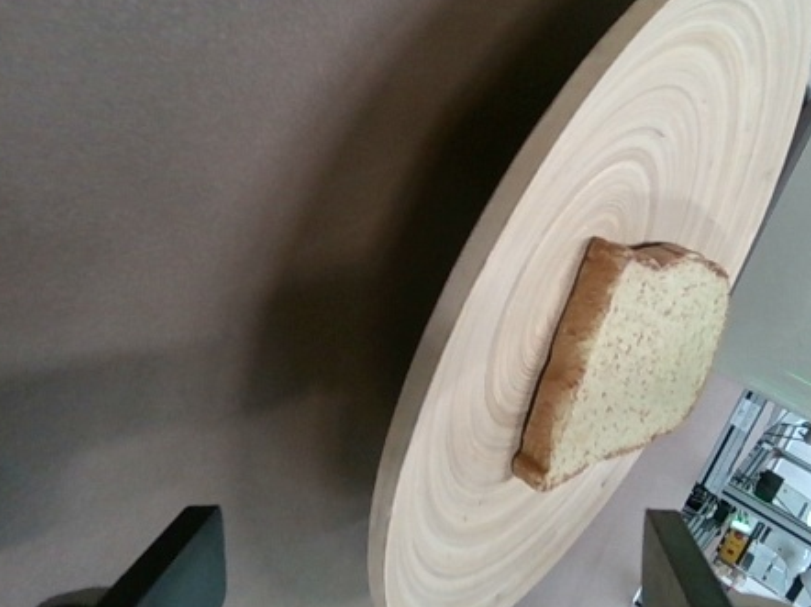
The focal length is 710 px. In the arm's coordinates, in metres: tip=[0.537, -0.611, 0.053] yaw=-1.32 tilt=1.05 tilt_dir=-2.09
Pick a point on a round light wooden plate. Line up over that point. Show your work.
Round light wooden plate: at (661, 143)
Going straight down, the gripper lands at: (260, 417)
Offset right in the picture ~ 0.195 m
Offset up in the picture ~ -0.002 m
Picture right, in the arm's axes = (cos(yaw), sin(yaw)) = (cos(-1.32), sin(-1.32)) = (0.248, -0.969)
Picture up, in the arm's axes = (-sin(yaw), cos(yaw)) = (0.969, 0.248)
Move = offset right * picture right + offset up * picture up = 0.195 * (0.248, -0.969) + (-0.002) * (0.969, 0.248) = (0.046, -0.189) m
Target = tip + move = (0.537, -0.611) + (0.046, -0.189) = (0.583, -0.800) m
Distance to move = sqrt(0.046**2 + (-0.189)**2) = 0.195 m
Lined up to begin with (within 0.02 m)? 0.195 >= 0.02, so no
